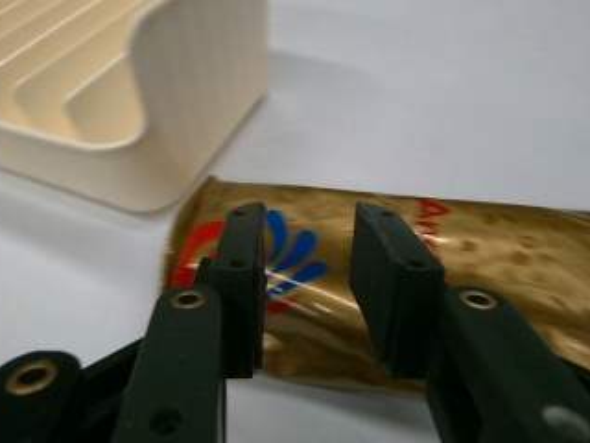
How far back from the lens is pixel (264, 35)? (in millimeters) 222mm
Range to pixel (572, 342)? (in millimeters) 127mm
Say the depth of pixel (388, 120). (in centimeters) 23.4cm
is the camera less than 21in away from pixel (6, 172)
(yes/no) yes
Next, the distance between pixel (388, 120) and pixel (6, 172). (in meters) 0.223m
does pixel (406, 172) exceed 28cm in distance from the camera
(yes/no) no
